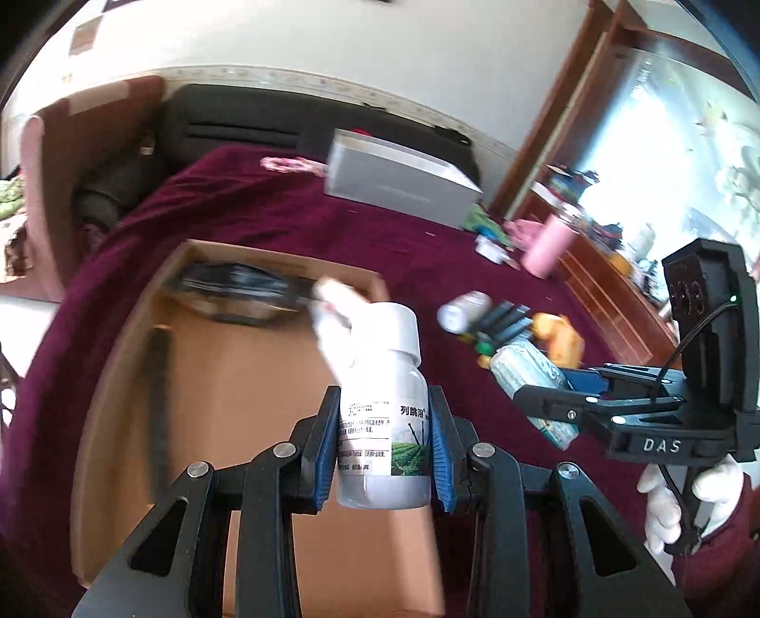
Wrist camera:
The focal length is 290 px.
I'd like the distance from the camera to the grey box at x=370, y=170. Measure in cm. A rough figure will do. Around 45 centimeters.
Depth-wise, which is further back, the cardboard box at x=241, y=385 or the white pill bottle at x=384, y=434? The cardboard box is farther.
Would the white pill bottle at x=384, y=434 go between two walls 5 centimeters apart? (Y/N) Y.
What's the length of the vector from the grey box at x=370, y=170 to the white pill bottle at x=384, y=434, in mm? 463 millimeters
